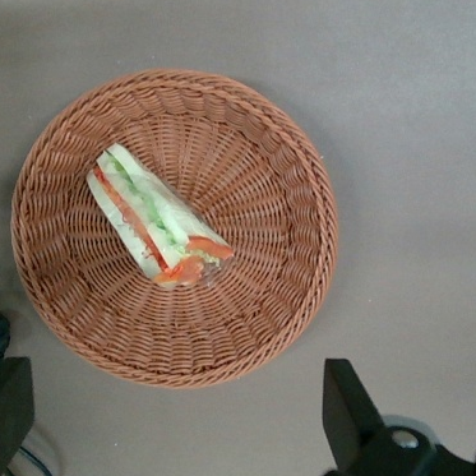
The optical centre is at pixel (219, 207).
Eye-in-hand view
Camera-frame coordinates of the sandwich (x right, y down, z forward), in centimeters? (-4.6, 1.0, 38.9)
